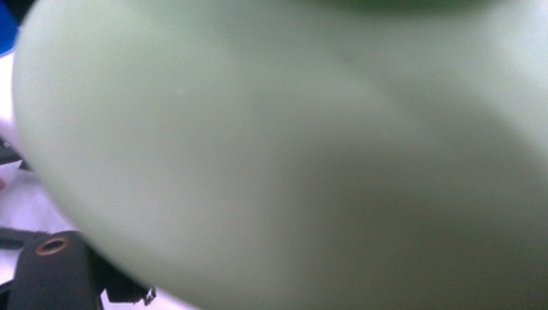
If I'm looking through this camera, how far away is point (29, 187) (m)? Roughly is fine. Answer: It's 0.33 m away.
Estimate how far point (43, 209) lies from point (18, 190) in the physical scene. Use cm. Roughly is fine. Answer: About 5 cm.
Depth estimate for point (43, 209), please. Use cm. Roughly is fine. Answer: Maybe 31 cm.
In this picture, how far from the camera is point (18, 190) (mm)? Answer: Roughly 324 mm from the viewpoint.
